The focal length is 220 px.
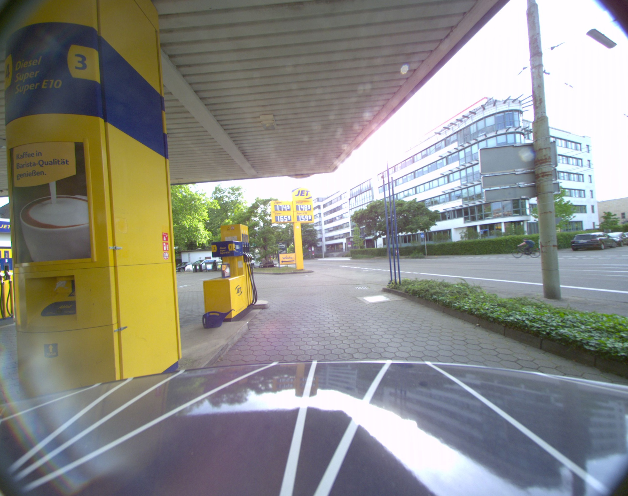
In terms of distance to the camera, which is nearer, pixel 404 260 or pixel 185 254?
pixel 404 260

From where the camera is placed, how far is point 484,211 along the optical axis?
32.6 meters

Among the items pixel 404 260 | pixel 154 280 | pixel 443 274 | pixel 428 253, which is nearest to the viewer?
pixel 154 280

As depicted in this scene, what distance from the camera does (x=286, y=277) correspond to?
17431 millimetres

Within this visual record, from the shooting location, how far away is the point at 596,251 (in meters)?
19.8

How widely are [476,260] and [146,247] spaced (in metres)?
25.2

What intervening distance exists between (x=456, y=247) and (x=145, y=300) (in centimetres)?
3283

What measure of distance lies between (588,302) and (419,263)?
52.0ft

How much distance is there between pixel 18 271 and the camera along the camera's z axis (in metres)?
1.74

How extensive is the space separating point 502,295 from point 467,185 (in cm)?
3426

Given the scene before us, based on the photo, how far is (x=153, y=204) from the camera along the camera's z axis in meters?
2.55

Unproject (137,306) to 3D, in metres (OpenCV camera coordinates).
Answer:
(-1.79, 0.56, 2.23)

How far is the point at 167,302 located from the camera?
2634 mm

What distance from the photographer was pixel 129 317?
213cm

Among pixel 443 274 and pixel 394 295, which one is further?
pixel 443 274

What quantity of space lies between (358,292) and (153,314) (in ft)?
26.3

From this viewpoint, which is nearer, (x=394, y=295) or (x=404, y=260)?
(x=394, y=295)

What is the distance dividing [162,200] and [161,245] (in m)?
0.56

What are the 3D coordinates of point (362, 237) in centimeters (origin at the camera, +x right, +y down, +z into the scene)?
(1253, -337, 5875)

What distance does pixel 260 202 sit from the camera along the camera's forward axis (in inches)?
1032

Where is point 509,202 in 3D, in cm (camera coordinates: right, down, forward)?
(552, -137, 627)

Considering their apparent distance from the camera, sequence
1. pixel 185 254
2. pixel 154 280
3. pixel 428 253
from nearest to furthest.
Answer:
pixel 154 280, pixel 428 253, pixel 185 254

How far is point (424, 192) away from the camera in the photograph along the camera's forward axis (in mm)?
41957
